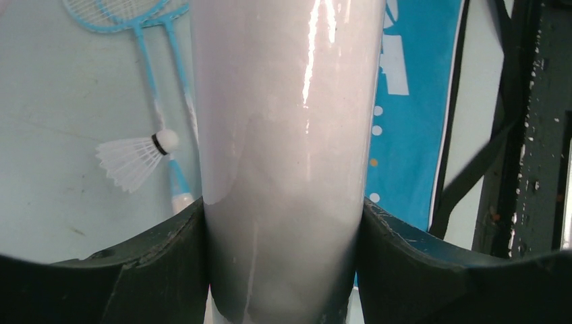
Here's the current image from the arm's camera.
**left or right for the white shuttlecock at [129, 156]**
left

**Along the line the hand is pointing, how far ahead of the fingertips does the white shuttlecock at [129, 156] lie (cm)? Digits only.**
12.1

